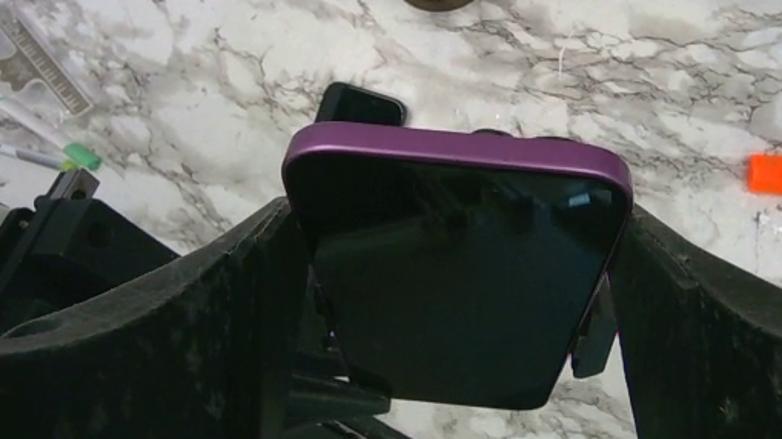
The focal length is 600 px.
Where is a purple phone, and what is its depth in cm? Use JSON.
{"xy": [461, 246], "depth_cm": 13.8}
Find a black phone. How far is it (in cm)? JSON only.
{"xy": [347, 103], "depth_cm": 47.6}
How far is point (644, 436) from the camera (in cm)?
11.5
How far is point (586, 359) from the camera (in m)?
0.167
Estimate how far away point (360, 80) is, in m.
0.488
